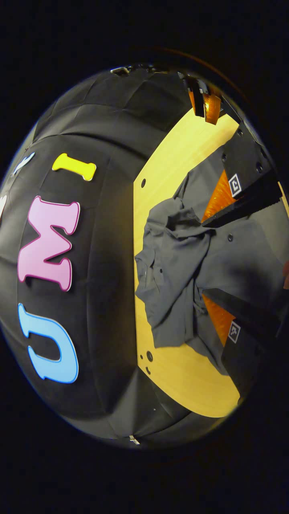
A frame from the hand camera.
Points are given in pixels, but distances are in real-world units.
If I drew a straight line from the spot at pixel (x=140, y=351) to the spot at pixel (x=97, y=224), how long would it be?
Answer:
62.3 cm.
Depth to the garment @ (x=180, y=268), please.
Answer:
27.6 cm.
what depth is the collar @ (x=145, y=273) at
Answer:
49.7 cm.
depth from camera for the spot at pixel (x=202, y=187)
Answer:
24.9 cm.
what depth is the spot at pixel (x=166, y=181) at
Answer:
39.5 cm.
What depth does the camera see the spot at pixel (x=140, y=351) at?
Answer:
50.1 cm.
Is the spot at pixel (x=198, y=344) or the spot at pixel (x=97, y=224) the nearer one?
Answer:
The spot at pixel (x=198, y=344).
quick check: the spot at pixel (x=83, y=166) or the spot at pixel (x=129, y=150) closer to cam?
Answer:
The spot at pixel (x=83, y=166).
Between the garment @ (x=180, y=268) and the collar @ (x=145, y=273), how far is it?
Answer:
24.2 cm.
